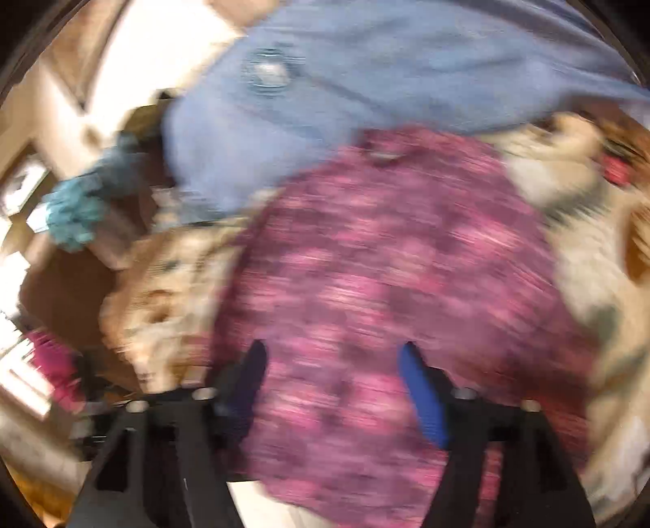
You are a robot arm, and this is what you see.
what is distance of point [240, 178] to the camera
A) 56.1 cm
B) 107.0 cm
A
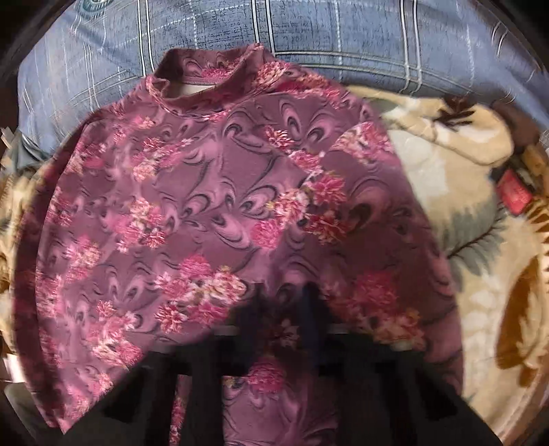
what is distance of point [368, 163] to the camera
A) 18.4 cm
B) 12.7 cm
B
